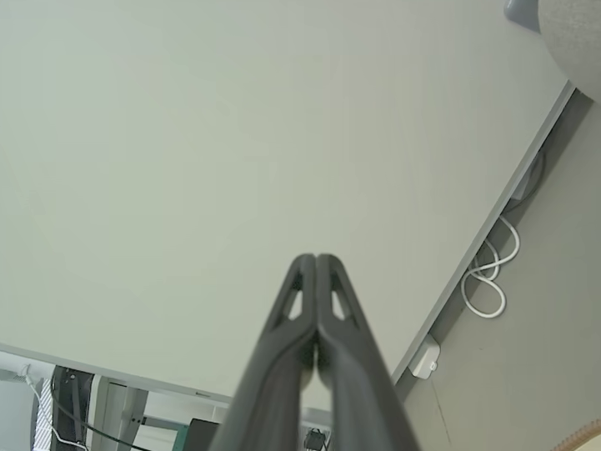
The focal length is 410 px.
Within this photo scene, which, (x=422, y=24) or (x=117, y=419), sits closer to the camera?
(x=422, y=24)

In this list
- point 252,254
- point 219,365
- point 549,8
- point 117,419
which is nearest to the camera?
point 549,8

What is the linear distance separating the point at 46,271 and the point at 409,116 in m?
0.757

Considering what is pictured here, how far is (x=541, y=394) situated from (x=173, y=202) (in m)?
0.710

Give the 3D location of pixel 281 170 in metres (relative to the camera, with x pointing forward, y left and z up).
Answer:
(0.737, 0.035, 0.098)

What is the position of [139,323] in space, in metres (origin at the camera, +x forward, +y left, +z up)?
(0.884, 0.349, -0.212)

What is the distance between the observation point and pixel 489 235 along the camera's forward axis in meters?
0.881

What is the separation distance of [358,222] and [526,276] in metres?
0.331

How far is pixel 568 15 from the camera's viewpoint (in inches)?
12.29

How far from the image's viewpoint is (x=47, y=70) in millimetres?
658

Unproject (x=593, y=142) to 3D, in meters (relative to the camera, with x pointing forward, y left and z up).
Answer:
(0.676, -0.502, 0.144)

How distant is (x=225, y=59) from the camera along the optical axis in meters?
0.656

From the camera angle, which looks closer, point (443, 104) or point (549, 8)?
point (549, 8)

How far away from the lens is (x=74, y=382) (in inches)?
41.00

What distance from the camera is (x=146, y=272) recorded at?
32.61 inches

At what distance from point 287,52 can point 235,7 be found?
97 mm

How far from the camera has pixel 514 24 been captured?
2.085ft

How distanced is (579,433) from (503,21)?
0.589m

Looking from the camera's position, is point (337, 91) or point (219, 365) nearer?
point (337, 91)

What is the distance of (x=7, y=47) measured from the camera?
64.1 cm

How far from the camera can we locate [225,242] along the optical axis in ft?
2.621

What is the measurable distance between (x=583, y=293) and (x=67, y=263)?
3.040ft

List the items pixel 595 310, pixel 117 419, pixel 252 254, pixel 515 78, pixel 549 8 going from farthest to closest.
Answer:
pixel 117 419, pixel 252 254, pixel 515 78, pixel 595 310, pixel 549 8
